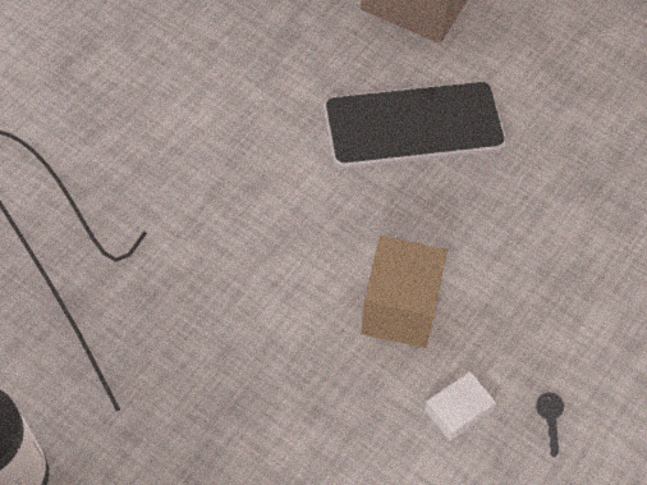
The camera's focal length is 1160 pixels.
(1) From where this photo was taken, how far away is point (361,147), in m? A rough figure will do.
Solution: 1.05 metres.
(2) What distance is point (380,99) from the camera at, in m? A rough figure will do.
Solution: 1.07 metres.
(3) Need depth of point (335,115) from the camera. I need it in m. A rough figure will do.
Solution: 1.06 metres.
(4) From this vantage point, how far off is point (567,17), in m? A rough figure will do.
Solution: 1.14 metres.
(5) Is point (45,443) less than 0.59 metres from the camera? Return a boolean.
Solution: False
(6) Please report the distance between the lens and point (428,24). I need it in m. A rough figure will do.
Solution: 1.10 metres.
